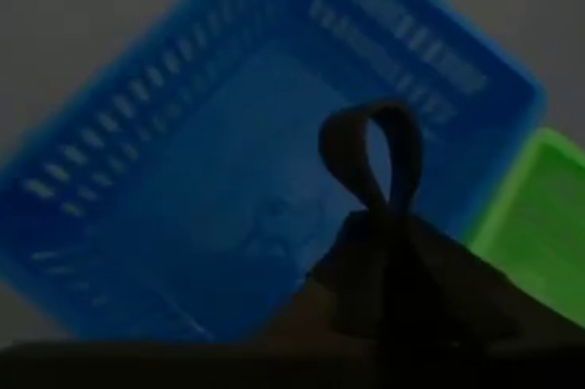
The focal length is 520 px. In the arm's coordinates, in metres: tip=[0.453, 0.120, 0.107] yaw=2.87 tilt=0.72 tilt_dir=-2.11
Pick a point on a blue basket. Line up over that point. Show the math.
Blue basket: at (154, 219)
Spot straight below the gripper: (315, 282)
Error right in the picture ~ -0.062 m
Error up in the picture ~ 0.022 m
Picture right, in the arm's axes = (cos(yaw), sin(yaw)) = (cos(2.87), sin(2.87)) = (-0.963, 0.268)
Picture up, in the arm's axes = (-sin(yaw), cos(yaw)) = (-0.268, -0.963)
Move = error right * picture right + error up * picture up = -0.062 * (-0.963, 0.268) + 0.022 * (-0.268, -0.963) = (0.054, -0.038) m
Target = tip + move = (0.453, 0.120) + (0.054, -0.038) = (0.507, 0.082) m
Distance to move = sqrt(0.054**2 + (-0.038)**2) = 0.066 m
Lined up before moving (within 0.02 m)? 0.066 >= 0.02, so no
